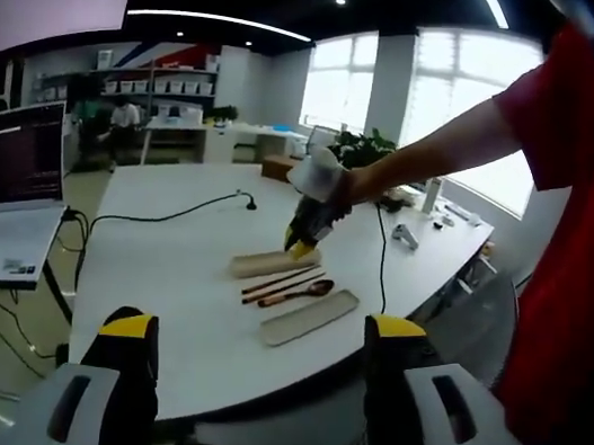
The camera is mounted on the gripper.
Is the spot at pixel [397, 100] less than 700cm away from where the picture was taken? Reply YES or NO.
YES

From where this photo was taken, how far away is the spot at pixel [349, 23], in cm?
The spot at pixel [349, 23] sits about 306.6cm away.

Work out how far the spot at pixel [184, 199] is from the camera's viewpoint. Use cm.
77.9cm, roughly.

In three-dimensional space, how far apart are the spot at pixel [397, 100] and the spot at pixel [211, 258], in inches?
Straight line: 125.4in.

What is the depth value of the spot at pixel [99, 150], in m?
Somewhere near 2.856m.

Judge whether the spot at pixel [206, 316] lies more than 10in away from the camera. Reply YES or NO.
YES

